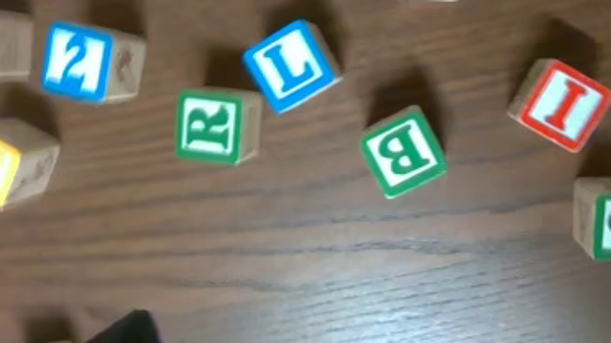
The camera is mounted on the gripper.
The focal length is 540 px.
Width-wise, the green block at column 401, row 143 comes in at 30 millimeters.
